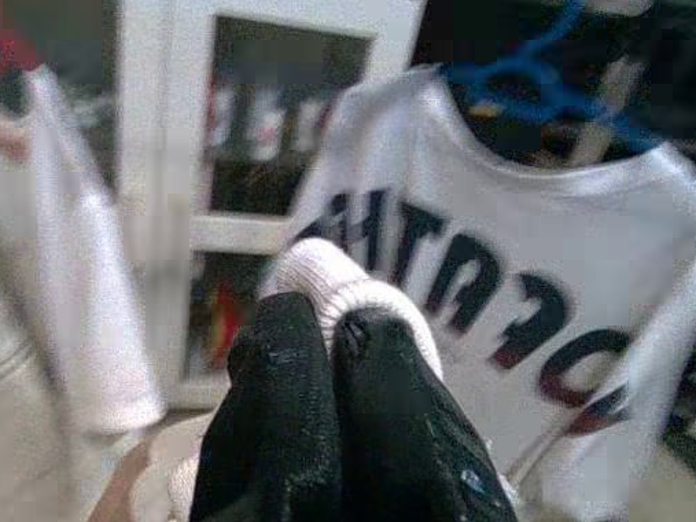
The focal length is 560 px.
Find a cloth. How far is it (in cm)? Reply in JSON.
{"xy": [559, 285], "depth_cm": 44.9}
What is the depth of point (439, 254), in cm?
51.0
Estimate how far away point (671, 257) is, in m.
0.394
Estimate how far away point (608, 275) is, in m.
0.422
